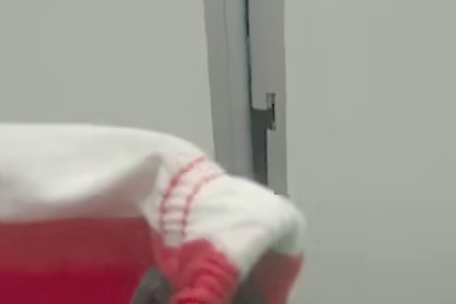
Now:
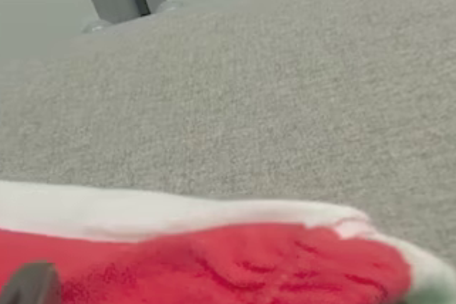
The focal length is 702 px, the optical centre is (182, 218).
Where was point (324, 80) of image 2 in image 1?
out of view
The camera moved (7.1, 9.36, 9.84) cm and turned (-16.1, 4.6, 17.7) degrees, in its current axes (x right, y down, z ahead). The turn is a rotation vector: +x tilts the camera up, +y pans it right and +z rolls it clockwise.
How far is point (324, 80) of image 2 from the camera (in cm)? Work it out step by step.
Match in image 1: out of view, so can't triangulate
Depth ≈ 22.1 cm
